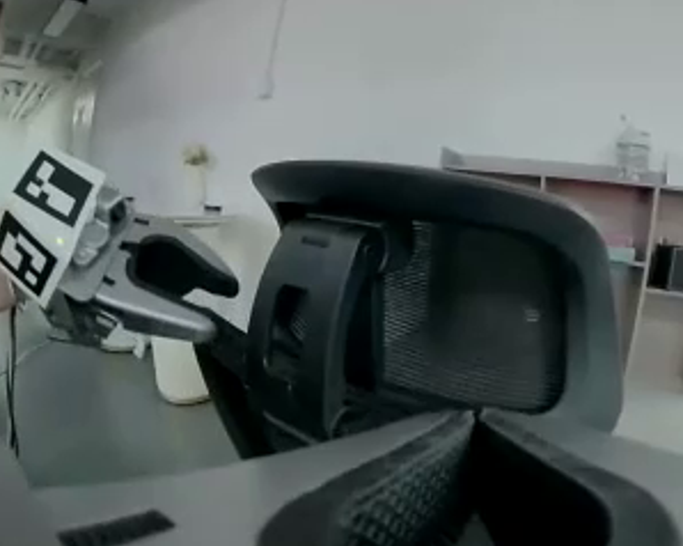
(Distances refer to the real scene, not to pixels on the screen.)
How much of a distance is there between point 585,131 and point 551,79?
20.7cm

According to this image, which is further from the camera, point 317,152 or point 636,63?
point 317,152

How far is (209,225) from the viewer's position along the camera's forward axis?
143.9 cm

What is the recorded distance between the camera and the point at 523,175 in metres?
0.87

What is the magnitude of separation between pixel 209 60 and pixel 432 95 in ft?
4.88

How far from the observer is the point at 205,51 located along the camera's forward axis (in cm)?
192.5

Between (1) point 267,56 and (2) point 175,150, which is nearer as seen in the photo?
(1) point 267,56

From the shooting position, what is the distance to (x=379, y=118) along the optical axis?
121.9 cm

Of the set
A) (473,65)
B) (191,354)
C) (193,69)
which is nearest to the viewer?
(473,65)

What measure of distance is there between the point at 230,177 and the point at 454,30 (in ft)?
4.13

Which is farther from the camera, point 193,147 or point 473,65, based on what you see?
point 193,147

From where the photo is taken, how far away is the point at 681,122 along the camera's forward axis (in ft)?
1.92

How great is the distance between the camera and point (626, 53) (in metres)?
0.65

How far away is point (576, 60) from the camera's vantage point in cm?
75.5

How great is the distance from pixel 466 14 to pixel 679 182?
0.91m

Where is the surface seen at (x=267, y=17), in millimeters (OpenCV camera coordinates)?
(-466, -1254, 1581)

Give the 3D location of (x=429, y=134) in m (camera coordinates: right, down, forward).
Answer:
(0.278, -0.475, 1.100)

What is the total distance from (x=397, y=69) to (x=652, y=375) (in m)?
1.36

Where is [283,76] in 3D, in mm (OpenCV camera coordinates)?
(-314, -875, 1517)

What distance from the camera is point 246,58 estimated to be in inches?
66.14

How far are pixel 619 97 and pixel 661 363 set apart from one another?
833 millimetres

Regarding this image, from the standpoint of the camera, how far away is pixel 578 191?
0.82 meters

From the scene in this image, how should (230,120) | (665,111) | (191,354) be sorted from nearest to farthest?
(665,111)
(191,354)
(230,120)
